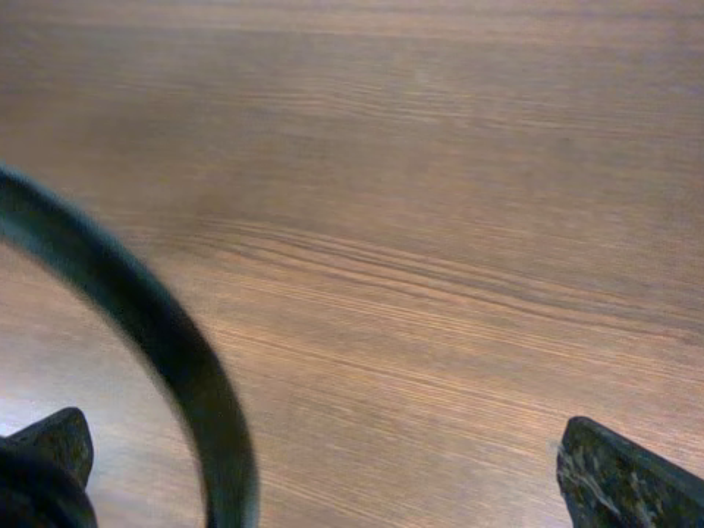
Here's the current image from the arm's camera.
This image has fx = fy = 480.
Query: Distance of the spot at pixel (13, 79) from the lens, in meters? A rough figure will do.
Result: 0.56 meters from the camera.
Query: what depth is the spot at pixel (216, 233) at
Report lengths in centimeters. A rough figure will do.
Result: Around 44 centimeters.
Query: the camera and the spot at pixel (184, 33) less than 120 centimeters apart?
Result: Yes
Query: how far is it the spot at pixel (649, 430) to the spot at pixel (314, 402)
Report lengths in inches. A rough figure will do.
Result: Around 9 inches, point to point.
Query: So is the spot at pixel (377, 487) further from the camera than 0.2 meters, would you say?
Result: Yes
